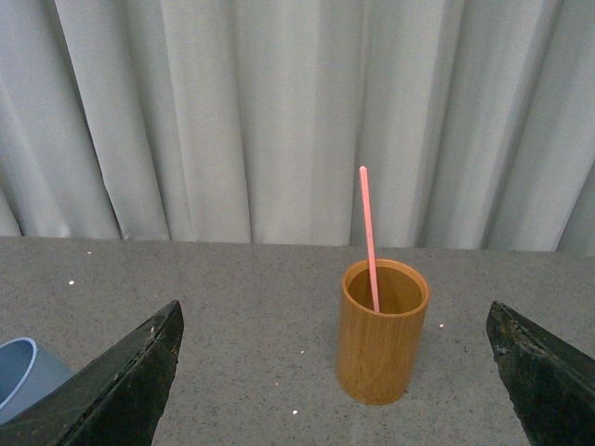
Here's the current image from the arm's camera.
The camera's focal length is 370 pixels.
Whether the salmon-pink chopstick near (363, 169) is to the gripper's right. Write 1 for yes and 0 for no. 1
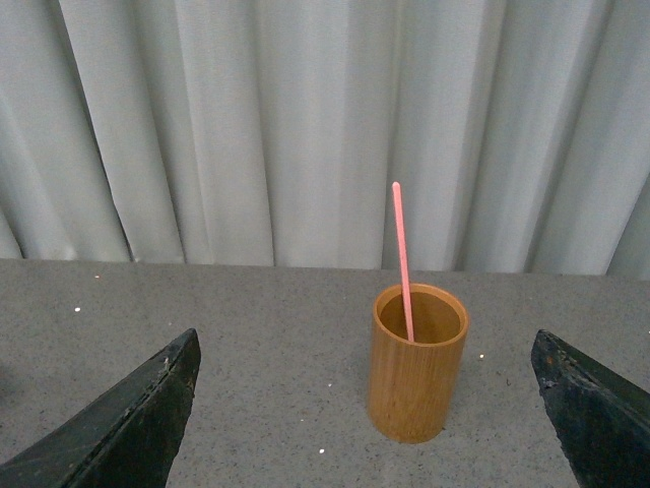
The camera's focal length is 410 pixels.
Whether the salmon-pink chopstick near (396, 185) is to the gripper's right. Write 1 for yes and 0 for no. 1
